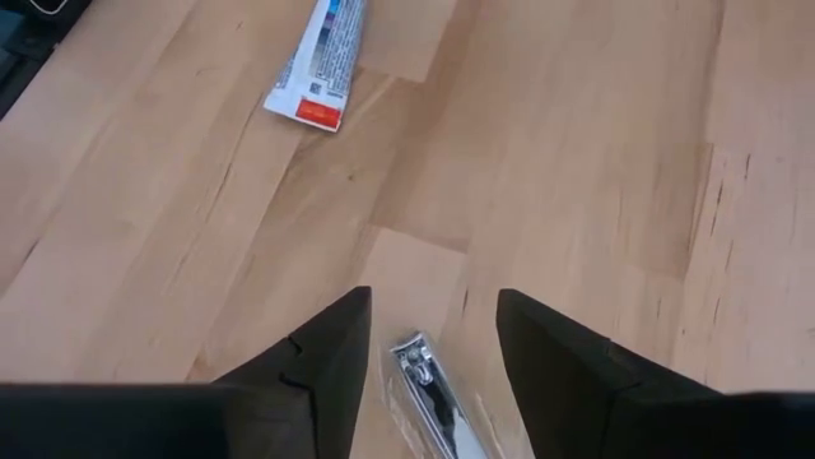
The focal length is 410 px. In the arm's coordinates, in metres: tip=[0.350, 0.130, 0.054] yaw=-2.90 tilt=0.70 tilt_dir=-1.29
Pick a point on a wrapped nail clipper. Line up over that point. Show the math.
Wrapped nail clipper: at (427, 381)
Where the gripper would land: (434, 329)
Offset right in the image ≈ -0.004 m
Offset up in the image ≈ -0.020 m
Image right, in the arm's axes = (cos(yaw), sin(yaw)) = (cos(-2.90), sin(-2.90)) = (-0.971, -0.239)
Image up, in the arm's axes = (-sin(yaw), cos(yaw)) = (0.239, -0.971)
Move = offset right × image right + offset up × image up = -0.004 × (-0.971, -0.239) + (-0.020) × (0.239, -0.971) = (-0.001, 0.020) m
New position = tip + move = (0.350, 0.130) + (-0.001, 0.020) = (0.349, 0.150) m
Length of the move = √((-0.001)² + 0.020²) = 0.02002 m
Lined up before the move (within 0.02 m)? 0.02002 ≥ 0.02, so no
